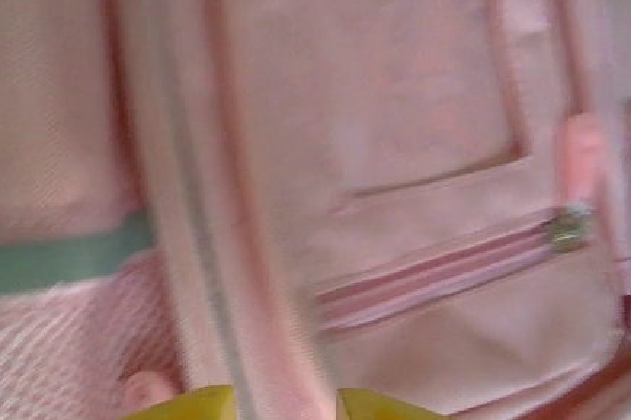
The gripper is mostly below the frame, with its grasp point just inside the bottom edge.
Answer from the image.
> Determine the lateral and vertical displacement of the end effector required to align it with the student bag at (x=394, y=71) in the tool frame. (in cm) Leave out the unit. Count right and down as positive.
3.0, -3.6
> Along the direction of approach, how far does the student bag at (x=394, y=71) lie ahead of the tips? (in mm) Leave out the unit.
84
